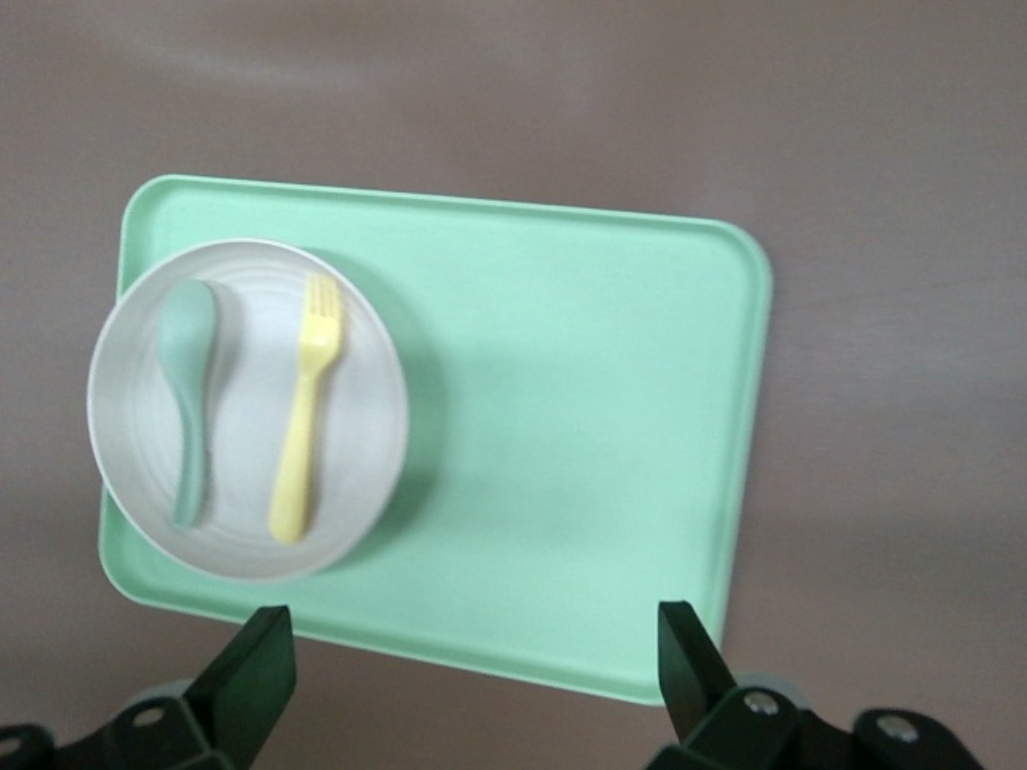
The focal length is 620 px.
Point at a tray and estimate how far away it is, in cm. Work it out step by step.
Position in the image: (580, 345)
Edges: (404, 656), (453, 200)
Size in pixels = sqrt((453 - 404)^2 + (656 - 200)^2) = 459 px
Real size ≈ 26.8 cm
Depth = focal length * real size / size in pixels = 620 * 26.8 / 459 = 36.2 cm
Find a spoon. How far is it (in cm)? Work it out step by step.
Position in the image: (186, 324)
Edges: (176, 525), (189, 280)
Size in pixels = sqrt((189 - 176)^2 + (525 - 280)^2) = 245 px
Real size ≈ 14.7 cm
Depth = focal length * real size / size in pixels = 620 * 14.7 / 245 = 37.2 cm
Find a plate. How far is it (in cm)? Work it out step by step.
Position in the image: (254, 276)
Edges: (247, 239), (247, 579)
Size in pixels = 579 - 239 = 340 px
Real size ≈ 19.6 cm
Depth = focal length * real size / size in pixels = 620 * 19.6 / 340 = 35.7 cm
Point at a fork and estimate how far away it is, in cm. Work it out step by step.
Position in the image: (323, 329)
Edges: (287, 543), (330, 277)
Size in pixels = sqrt((330 - 287)^2 + (543 - 277)^2) = 269 px
Real size ≈ 15.7 cm
Depth = focal length * real size / size in pixels = 620 * 15.7 / 269 = 36.2 cm
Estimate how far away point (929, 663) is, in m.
0.326
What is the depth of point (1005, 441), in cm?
31.6
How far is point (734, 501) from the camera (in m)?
0.334
